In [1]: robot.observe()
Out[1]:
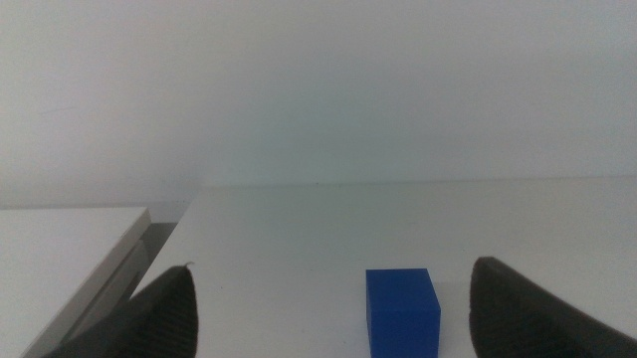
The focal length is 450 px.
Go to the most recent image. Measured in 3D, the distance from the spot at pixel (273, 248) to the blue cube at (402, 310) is 9 inches.
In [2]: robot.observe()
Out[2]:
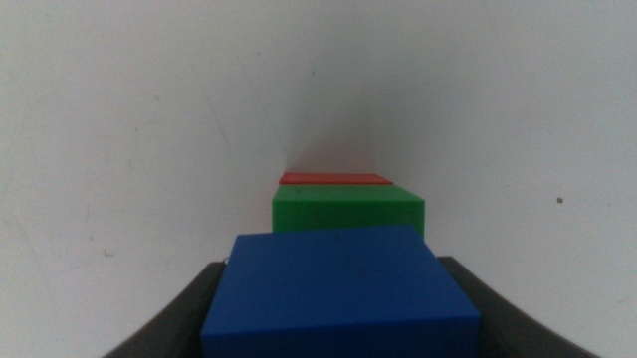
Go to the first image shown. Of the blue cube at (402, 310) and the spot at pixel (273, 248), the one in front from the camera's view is the blue cube at (402, 310).
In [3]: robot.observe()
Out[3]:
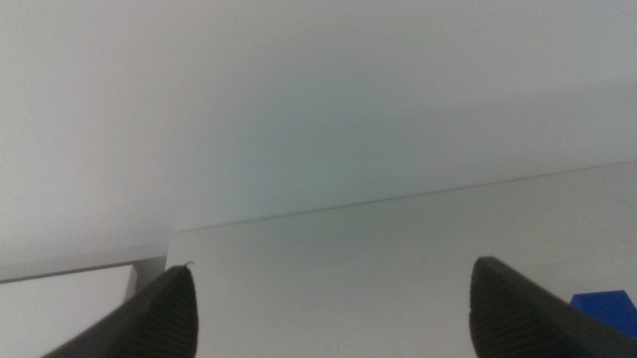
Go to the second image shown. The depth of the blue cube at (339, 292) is 5 inches.
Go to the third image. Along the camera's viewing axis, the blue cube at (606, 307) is 17 inches out.
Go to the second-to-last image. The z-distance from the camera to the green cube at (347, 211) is 6 inches.
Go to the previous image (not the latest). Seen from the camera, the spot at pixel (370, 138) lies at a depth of 10 inches.
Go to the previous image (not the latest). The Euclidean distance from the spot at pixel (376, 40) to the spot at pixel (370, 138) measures 2 inches.
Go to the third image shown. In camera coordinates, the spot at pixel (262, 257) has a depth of 28 inches.
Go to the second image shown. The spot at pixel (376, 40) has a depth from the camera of 9 inches.
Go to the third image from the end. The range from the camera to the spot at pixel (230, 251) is 20 inches.
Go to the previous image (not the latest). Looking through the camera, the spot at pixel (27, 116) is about 9 inches away.
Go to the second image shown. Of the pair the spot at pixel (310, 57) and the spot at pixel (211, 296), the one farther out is the spot at pixel (310, 57).
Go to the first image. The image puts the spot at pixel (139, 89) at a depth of 24 inches.
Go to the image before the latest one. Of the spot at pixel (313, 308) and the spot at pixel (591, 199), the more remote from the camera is the spot at pixel (591, 199).
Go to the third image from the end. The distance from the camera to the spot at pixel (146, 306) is 4 inches.
